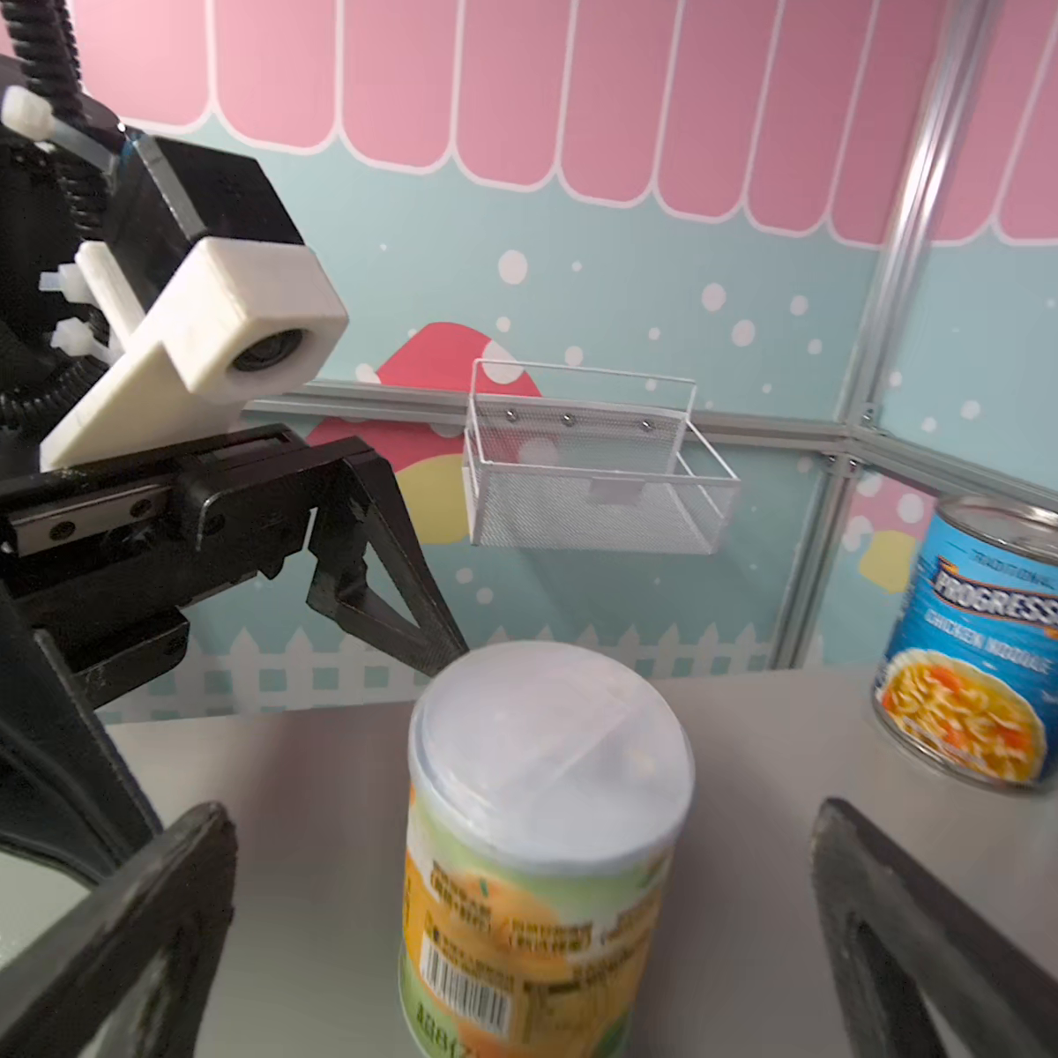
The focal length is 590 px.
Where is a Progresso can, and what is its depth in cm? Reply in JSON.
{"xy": [1026, 592], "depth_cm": 25.6}
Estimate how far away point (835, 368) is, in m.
0.730
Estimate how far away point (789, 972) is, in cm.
19.6
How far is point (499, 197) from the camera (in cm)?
59.2
